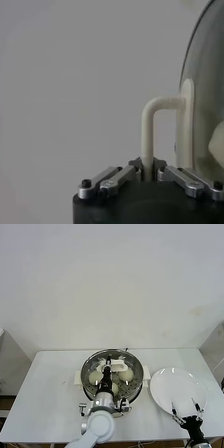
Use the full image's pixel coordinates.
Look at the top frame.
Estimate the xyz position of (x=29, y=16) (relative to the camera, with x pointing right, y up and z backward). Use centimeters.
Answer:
(-23.1, 27.0, -60.2)

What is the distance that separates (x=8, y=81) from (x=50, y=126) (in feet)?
0.566

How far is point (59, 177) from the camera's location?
572 mm

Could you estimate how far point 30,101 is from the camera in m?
0.589

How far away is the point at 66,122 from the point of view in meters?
0.577

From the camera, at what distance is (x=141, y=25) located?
0.565 m

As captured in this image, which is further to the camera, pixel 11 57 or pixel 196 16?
pixel 11 57

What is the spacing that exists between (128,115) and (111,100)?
0.064m

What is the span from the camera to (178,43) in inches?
21.72

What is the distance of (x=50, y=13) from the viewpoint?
0.596m

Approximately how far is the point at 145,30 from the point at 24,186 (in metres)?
0.548

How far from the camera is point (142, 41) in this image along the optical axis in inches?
22.21

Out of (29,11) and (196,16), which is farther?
(29,11)

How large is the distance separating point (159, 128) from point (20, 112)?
1.273 ft

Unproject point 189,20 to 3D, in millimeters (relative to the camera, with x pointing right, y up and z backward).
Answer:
(222, 264, -552)

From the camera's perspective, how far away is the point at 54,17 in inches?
23.38

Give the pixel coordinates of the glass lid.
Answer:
[211,42]
